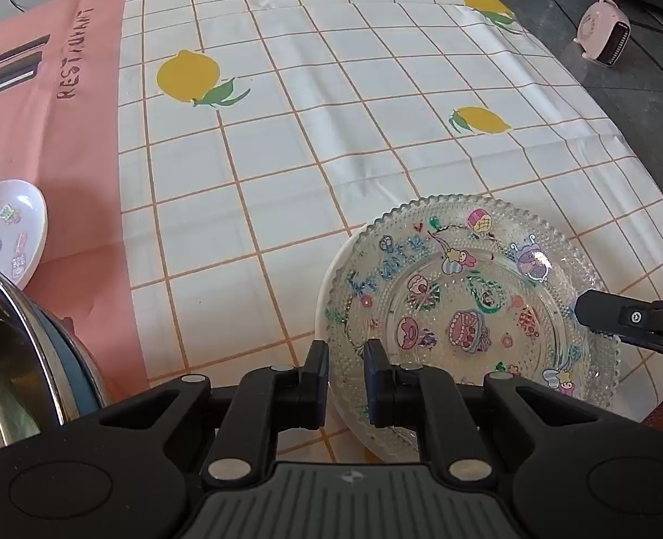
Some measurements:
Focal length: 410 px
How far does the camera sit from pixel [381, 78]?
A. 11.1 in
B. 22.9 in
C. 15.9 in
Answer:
A
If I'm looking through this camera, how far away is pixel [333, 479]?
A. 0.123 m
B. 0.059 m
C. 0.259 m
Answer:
B
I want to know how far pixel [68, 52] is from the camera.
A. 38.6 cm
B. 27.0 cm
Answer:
B
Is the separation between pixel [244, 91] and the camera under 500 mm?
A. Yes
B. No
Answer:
A
